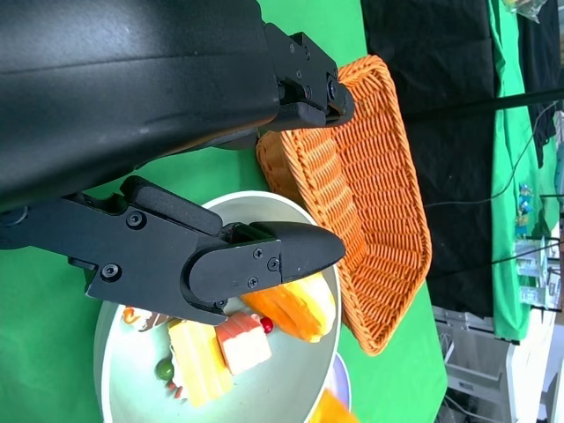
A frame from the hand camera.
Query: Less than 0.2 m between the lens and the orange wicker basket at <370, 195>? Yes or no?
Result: No
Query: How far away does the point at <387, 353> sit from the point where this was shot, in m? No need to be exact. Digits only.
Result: 0.56
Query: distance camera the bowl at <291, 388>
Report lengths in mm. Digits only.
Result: 308
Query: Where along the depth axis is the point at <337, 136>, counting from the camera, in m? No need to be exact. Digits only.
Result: 0.44
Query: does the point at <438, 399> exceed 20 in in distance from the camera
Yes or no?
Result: Yes
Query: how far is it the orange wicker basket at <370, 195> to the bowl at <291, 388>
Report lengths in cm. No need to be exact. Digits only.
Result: 26
